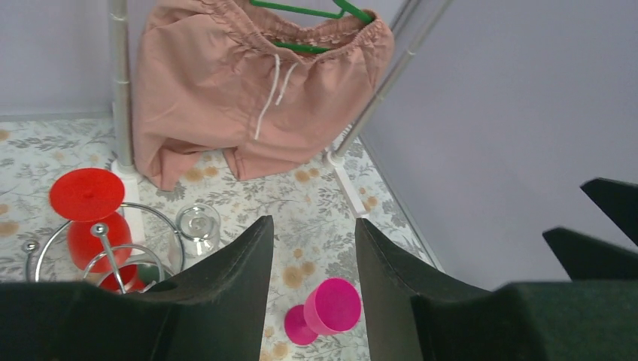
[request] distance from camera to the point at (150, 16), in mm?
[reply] 408 mm.
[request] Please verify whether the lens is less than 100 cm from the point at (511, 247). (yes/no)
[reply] Yes.
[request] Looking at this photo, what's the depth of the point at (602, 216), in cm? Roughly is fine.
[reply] 59 cm.
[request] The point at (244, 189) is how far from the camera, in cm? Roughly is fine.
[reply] 75 cm.
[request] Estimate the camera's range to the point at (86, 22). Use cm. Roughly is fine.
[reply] 56 cm.
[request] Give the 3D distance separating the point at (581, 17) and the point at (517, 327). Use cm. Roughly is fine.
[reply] 75 cm.
